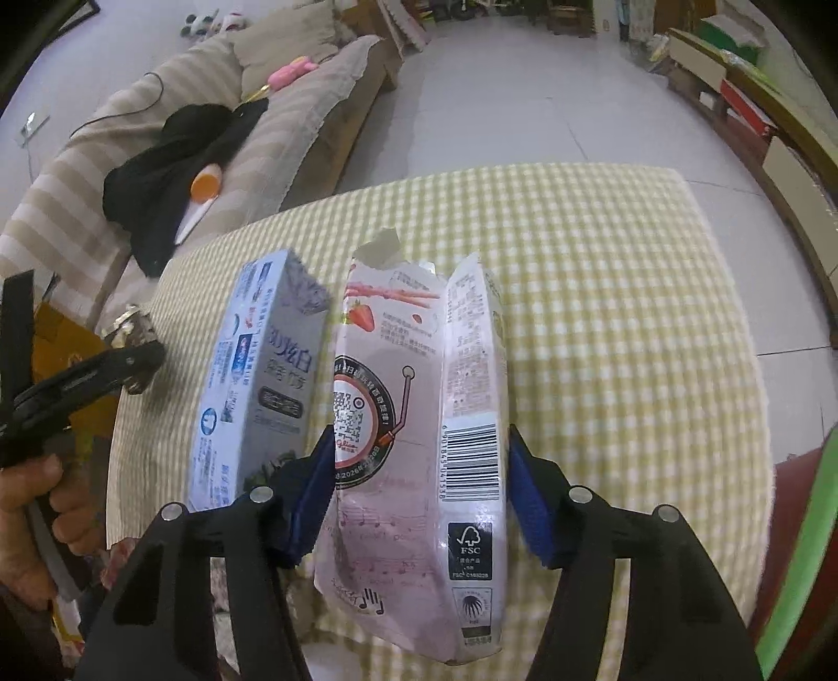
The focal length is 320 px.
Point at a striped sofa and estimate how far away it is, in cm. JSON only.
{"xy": [294, 131], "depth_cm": 55.1}
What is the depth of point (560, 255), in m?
0.159
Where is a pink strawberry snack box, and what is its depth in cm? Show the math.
Position in the image: (420, 419)
Opposite edges: (335, 439), (506, 455)
Apparent span = sqrt((506 - 335)^2 + (455 - 439)^2) = 172 px
True span: about 5.5 cm
Distance = focal length * true span / apparent span = 320 * 5.5 / 172 = 10.2 cm
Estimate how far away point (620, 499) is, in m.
0.107
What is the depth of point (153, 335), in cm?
19.9
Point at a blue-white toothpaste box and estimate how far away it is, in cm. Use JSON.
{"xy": [256, 387], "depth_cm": 12.4}
